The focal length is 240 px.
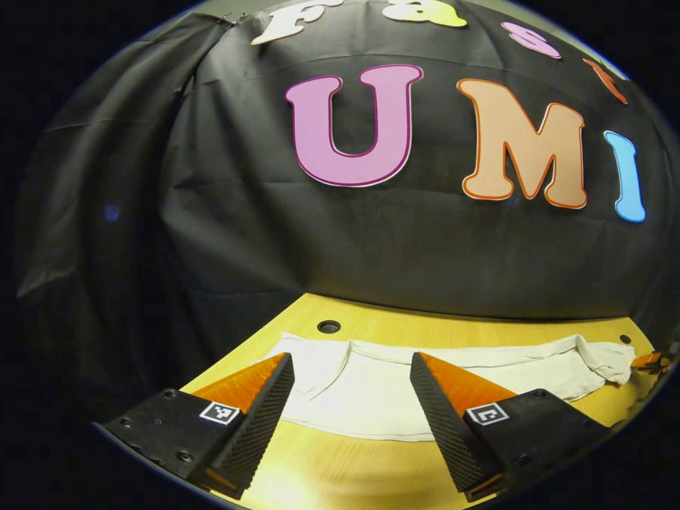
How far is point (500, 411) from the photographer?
0.06 meters

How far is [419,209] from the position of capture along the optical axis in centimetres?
42.6

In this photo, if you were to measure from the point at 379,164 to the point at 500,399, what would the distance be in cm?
44.2

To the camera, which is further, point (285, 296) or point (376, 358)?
point (285, 296)

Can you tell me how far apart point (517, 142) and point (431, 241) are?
0.29 meters

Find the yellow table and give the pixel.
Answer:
(341, 472)

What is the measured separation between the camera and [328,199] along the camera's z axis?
49.2cm

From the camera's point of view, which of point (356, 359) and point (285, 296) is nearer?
point (356, 359)

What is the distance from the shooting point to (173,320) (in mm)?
621

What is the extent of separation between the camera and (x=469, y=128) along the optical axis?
0.32m

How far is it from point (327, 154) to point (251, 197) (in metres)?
0.23

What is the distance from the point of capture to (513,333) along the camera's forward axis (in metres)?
0.40

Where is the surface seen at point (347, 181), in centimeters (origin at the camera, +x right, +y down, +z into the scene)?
(1.3, -16.9, 45.7)

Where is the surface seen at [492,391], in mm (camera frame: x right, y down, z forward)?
(74, 77, 79)

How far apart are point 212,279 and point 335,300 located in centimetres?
37.4

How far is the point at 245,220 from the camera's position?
1.872 ft

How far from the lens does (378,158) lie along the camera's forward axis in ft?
1.35

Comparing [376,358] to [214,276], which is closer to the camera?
[376,358]
